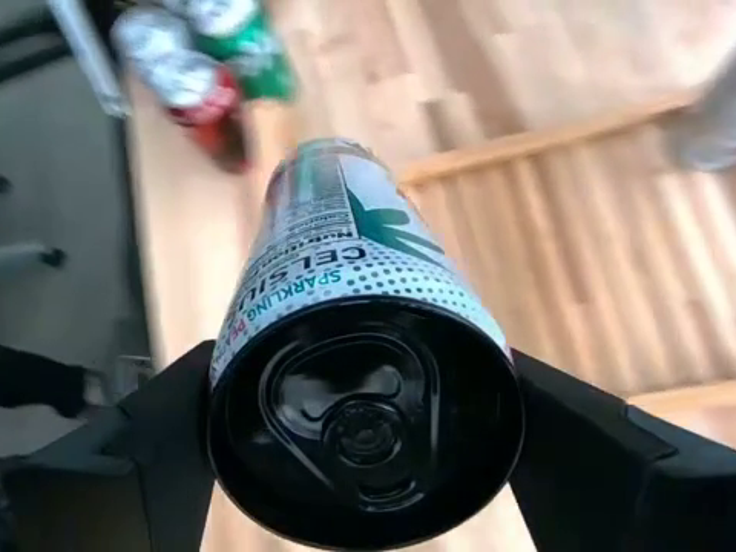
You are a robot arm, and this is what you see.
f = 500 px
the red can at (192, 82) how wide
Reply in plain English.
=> 59 millimeters, roughly.
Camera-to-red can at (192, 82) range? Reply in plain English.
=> About 414 millimeters from the camera.
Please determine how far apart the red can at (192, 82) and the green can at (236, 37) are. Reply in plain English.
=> roughly 55 millimeters
